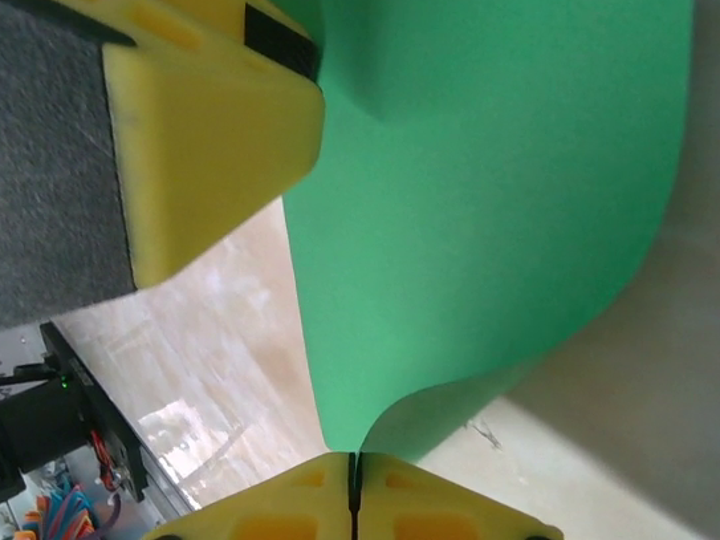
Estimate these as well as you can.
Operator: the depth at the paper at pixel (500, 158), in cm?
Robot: 8.5 centimeters
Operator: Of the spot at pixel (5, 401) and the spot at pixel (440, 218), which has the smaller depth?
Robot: the spot at pixel (440, 218)
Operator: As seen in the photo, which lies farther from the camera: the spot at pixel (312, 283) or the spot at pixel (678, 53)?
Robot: the spot at pixel (312, 283)
